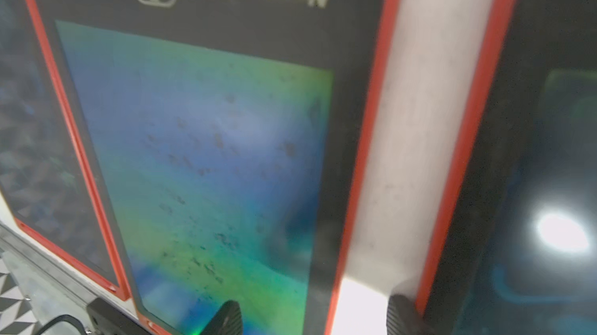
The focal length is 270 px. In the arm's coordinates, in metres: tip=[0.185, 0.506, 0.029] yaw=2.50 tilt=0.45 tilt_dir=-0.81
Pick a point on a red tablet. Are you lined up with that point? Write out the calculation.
Red tablet: pixel (194, 161)
Going straight down, the gripper lands at: (303, 282)
Gap right in the picture: about -0.045 m
Gap up in the picture: about 0.042 m
Picture right, in the arm's axes = (cos(yaw), sin(yaw)) = (cos(2.50), sin(2.50)) = (-0.801, 0.598)
Picture up, in the arm's axes = (-sin(yaw), cos(yaw)) = (-0.598, -0.801)
Move = gap right * picture right + gap up * picture up = -0.045 * (-0.801, 0.598) + 0.042 * (-0.598, -0.801) = (0.011, -0.061) m
Goal = tip + move = (0.185, 0.506) + (0.011, -0.061) = (0.196, 0.445) m
Length of the move = sqrt(0.011^2 + (-0.061)^2) = 0.062 m
Lined up (within 0.02 m)? 0.062 >= 0.02, so no
